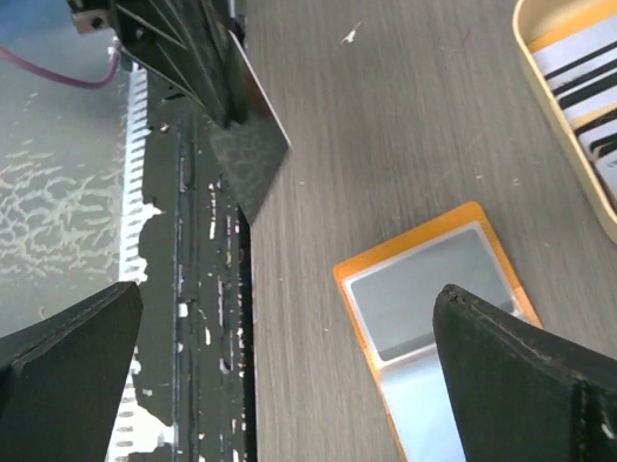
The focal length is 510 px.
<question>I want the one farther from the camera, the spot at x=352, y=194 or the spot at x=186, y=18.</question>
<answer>the spot at x=352, y=194</answer>
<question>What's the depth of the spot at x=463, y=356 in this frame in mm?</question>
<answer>127 mm</answer>
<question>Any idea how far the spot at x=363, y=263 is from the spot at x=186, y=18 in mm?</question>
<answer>187 mm</answer>
